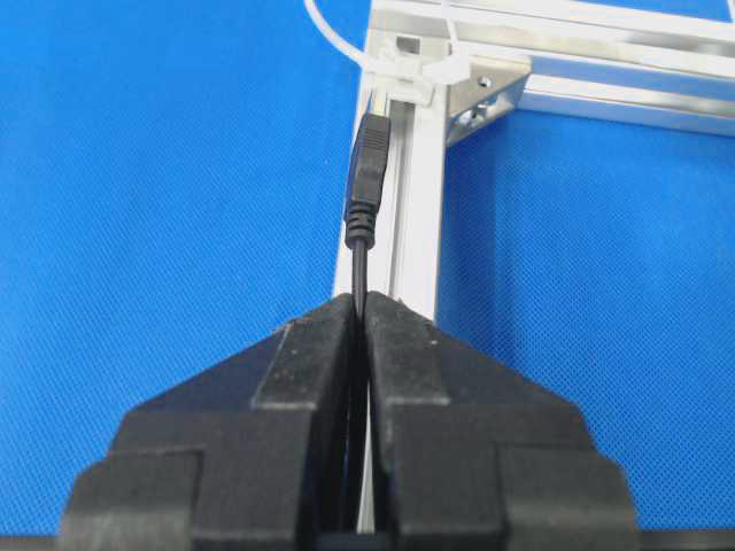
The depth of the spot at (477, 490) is 7.8 cm.
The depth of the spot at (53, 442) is 20.4 cm.
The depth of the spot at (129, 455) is 8.1 cm.
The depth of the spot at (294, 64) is 26.8 cm.
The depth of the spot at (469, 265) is 23.4 cm.
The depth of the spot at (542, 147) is 25.7 cm.
